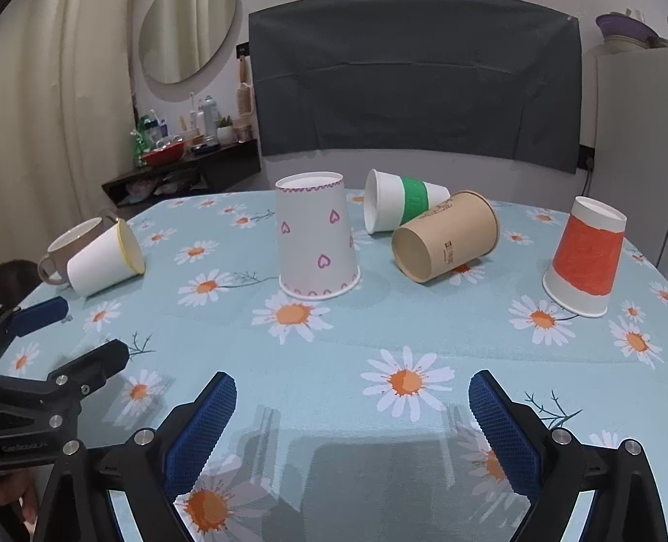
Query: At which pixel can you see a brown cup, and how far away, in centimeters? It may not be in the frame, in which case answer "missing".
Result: (447, 250), 23 cm
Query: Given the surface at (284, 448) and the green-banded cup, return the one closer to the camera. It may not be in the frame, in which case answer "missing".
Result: the surface at (284, 448)
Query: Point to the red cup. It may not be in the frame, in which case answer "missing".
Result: (587, 258)
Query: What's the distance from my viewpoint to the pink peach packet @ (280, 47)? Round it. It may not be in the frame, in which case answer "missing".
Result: missing
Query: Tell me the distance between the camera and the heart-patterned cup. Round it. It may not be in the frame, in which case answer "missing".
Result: 22 cm
